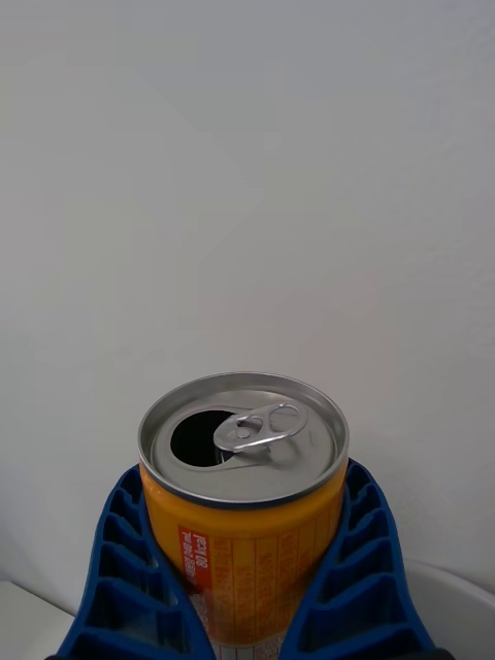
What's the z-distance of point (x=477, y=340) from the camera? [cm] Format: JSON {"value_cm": 15.7}
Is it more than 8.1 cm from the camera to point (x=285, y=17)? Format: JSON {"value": true}
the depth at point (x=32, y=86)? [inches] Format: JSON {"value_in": 8.7}
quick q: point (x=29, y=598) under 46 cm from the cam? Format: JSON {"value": false}
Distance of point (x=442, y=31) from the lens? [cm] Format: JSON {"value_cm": 13.1}
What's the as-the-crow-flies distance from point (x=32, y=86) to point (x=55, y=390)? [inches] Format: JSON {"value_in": 8.5}
